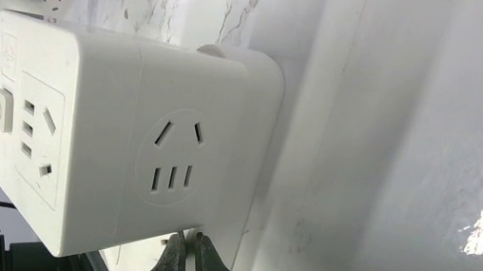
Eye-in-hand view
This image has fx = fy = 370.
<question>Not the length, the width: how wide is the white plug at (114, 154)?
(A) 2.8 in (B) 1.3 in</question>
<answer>(A) 2.8 in</answer>
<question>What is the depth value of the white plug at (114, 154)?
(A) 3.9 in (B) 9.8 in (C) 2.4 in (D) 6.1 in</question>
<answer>(A) 3.9 in</answer>
